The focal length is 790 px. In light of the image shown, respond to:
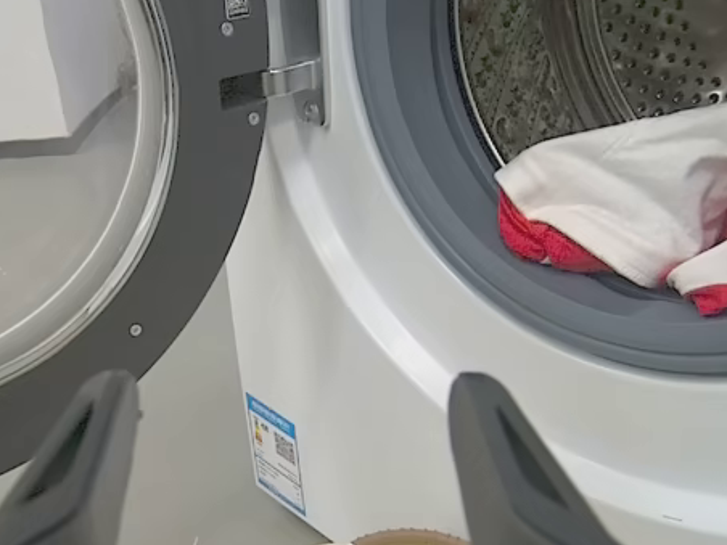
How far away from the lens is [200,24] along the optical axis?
1.477 feet

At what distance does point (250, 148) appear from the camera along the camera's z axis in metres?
0.499

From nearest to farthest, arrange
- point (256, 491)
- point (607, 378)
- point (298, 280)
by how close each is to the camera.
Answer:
point (607, 378)
point (298, 280)
point (256, 491)

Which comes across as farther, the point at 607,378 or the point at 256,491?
the point at 256,491

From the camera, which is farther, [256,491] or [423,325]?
[256,491]

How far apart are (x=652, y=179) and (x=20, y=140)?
1.138ft

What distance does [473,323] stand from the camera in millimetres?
497

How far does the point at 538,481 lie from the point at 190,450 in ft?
2.656

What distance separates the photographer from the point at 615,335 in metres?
0.437

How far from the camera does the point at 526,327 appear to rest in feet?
1.548

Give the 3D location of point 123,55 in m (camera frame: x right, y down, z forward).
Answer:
(-0.133, -0.120, 0.429)

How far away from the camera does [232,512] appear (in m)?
0.759

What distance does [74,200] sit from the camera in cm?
44.0

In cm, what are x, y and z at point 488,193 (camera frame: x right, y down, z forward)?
(7.6, -4.9, 51.2)

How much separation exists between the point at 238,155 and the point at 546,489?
1.416 feet

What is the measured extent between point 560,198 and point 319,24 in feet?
0.591

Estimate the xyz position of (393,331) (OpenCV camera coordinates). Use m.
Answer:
(0.018, 0.040, 0.537)

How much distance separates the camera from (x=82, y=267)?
1.488 ft

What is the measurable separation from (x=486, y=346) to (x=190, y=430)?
0.481 metres

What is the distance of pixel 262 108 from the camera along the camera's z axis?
1.624 ft

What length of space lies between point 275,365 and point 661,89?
423 millimetres

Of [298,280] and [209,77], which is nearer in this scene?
[209,77]

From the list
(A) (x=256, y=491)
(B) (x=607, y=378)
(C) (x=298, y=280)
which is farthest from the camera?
(A) (x=256, y=491)
